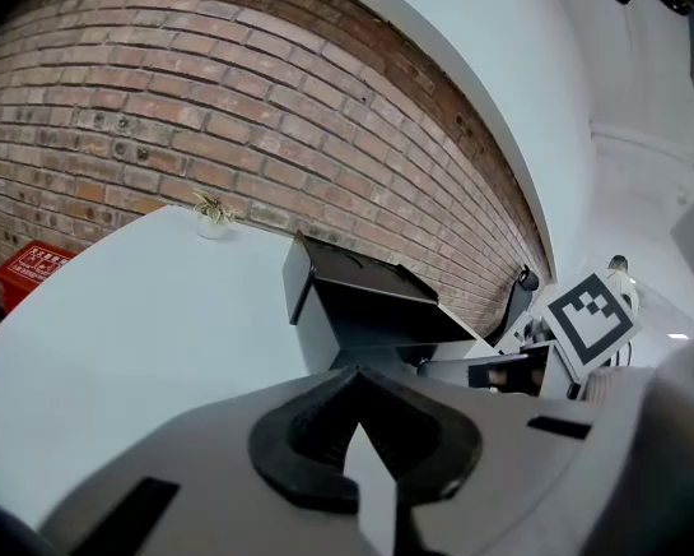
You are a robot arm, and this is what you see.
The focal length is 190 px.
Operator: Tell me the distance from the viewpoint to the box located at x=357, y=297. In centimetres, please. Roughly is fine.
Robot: That's 25 centimetres.
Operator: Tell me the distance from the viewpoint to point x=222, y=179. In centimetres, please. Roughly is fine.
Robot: That's 38 centimetres.
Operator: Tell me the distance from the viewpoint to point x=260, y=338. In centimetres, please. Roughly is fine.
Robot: That's 19 centimetres.
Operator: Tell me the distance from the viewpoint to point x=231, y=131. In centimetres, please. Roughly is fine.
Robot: That's 34 centimetres.
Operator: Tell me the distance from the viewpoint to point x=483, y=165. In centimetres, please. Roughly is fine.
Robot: That's 63 centimetres.
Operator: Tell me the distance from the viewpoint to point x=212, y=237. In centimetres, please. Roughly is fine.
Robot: That's 31 centimetres.
